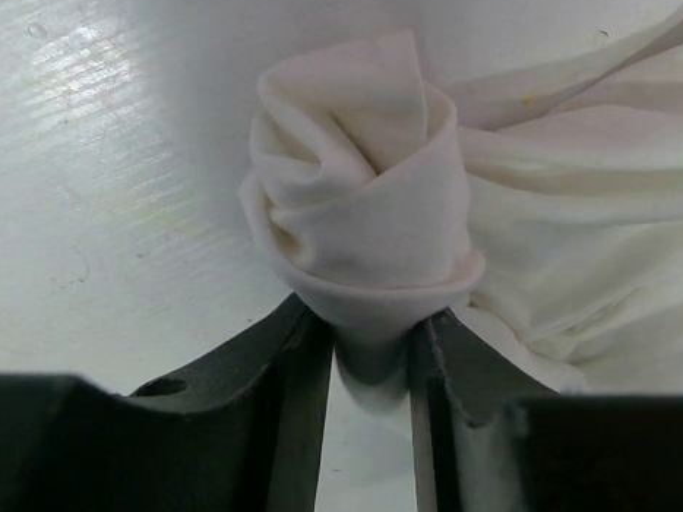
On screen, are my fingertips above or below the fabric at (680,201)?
below
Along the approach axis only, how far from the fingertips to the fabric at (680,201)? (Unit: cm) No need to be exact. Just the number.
2
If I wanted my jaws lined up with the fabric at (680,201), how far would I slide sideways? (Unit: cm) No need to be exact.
right by 8
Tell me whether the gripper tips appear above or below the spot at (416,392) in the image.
above
